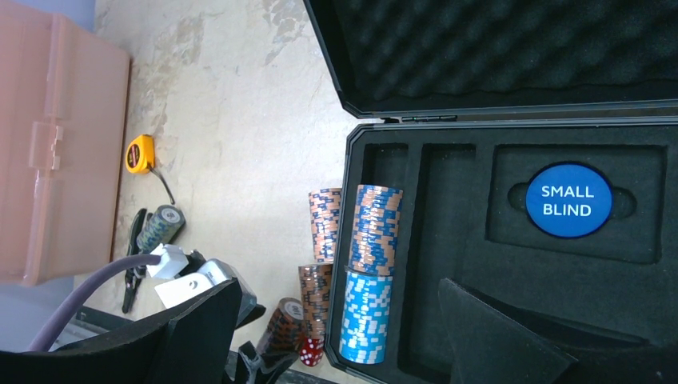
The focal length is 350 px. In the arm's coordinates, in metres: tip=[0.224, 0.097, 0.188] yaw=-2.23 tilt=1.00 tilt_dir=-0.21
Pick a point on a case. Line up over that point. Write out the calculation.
Case: at (434, 60)
Spot straight below the gripper: (446, 263)
Error right in the picture ≈ 0.009 m, after correcting for the viewing angle (in raw pixels, the point is left of the landing spot)
Error up in the picture ≈ 0.147 m
Picture right, in the arm's axes = (cos(yaw), sin(yaw)) = (cos(-2.23), sin(-2.23)) = (-0.612, -0.790)
Picture up, in the arm's axes = (-sin(yaw), cos(yaw)) = (0.790, -0.612)
Move = error right × picture right + error up × picture up = 0.009 × (-0.612, -0.790) + 0.147 × (0.790, -0.612) = (0.111, -0.097) m
Target = tip + move = (0.224, 0.097) + (0.111, -0.097) = (0.335, 0.000) m
Distance to move = √(0.111² + (-0.097)²) = 0.147 m
Lined up to begin with (within 0.02 m)? 0.147 ≥ 0.02, so no
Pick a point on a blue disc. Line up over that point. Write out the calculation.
Blue disc: at (568, 199)
Spot straight below the gripper: (446, 263)
Error right in the picture ≈ 0.083 m
Error up in the picture ≈ 0.044 m
Picture right, in the arm's axes = (cos(yaw), sin(yaw)) = (cos(-2.23), sin(-2.23)) = (-0.612, -0.790)
Picture up, in the arm's axes = (-sin(yaw), cos(yaw)) = (0.790, -0.612)
Move = error right × picture right + error up × picture up = 0.083 × (-0.612, -0.790) + 0.044 × (0.790, -0.612) = (-0.016, -0.092) m
Target = tip + move = (0.224, 0.097) + (-0.016, -0.092) = (0.208, 0.005) m
Distance to move = √((-0.016)² + (-0.092)²) = 0.093 m
Lined up to begin with (within 0.02 m)? 0.093 ≥ 0.02, so no
